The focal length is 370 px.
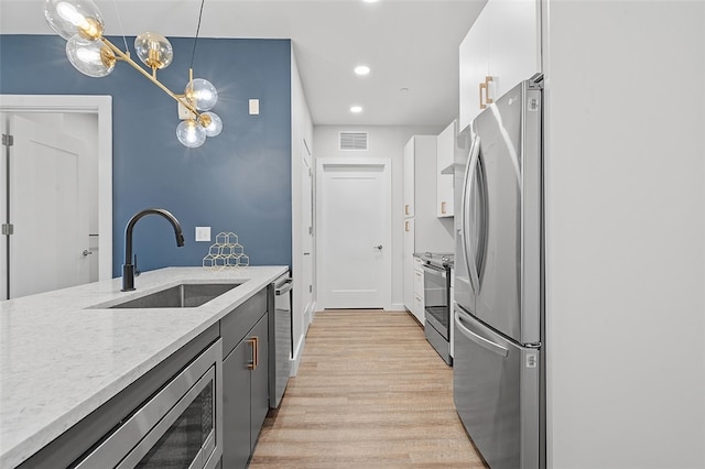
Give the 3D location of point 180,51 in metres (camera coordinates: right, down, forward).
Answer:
(-1.32, -1.40, 2.87)

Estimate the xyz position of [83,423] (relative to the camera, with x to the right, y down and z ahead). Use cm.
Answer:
(-44, 31, 61)

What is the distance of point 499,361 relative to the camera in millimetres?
1590

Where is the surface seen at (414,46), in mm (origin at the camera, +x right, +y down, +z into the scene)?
(507, -1531, 3055)

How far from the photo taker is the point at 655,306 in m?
1.40

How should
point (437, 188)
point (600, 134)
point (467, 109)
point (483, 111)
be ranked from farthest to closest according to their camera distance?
point (437, 188) > point (467, 109) > point (483, 111) > point (600, 134)

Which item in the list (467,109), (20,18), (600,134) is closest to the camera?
(600,134)

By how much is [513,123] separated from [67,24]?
5.42 feet

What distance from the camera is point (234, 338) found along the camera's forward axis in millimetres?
1498

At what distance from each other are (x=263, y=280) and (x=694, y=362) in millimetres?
1885

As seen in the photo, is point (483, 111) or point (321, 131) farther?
point (321, 131)

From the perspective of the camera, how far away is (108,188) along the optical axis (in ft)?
9.28

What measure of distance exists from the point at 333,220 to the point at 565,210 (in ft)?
13.9

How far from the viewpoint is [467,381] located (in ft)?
6.53

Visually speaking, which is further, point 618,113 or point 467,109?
point 467,109

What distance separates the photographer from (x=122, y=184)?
9.34 feet

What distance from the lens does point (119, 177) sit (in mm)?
2844

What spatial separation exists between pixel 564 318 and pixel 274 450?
1546mm

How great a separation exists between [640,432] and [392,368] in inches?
75.6

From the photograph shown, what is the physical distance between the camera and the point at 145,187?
112 inches

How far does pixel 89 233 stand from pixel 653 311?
15.4 feet

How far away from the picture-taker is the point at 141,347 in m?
0.82
